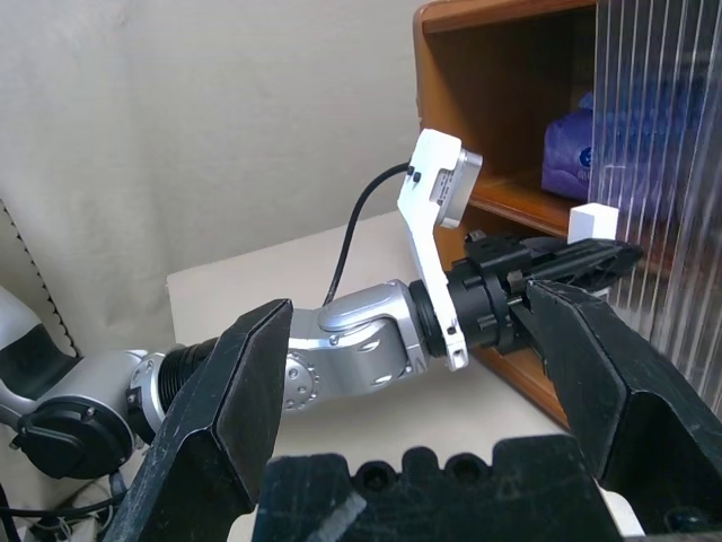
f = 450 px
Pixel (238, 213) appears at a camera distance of 77.4 cm.
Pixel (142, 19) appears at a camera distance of 60.1 cm.
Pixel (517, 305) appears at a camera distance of 23.3 cm.
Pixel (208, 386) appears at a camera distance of 7.4 cm.
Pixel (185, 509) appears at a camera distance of 6.5 cm.
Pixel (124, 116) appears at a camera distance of 63.9 cm.
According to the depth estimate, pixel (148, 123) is 65.6 cm from the camera.
